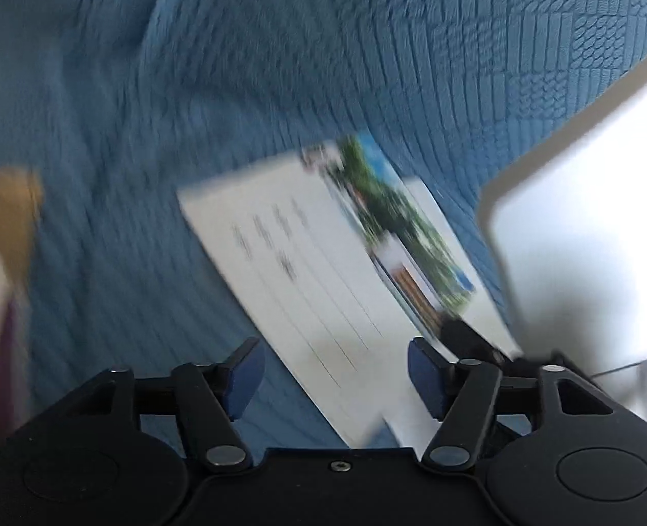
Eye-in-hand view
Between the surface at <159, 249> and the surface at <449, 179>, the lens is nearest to the surface at <159, 249>.
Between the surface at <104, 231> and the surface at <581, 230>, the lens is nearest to the surface at <104, 231>.
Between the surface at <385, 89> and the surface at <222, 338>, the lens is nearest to the surface at <222, 338>.
